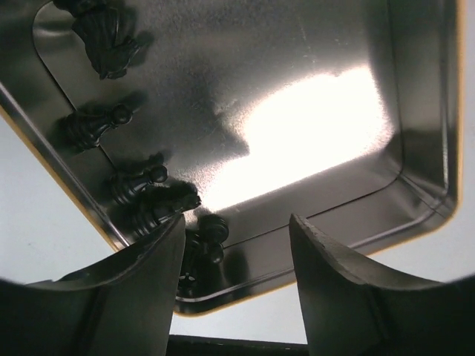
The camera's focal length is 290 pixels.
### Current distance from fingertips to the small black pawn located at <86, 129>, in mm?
89

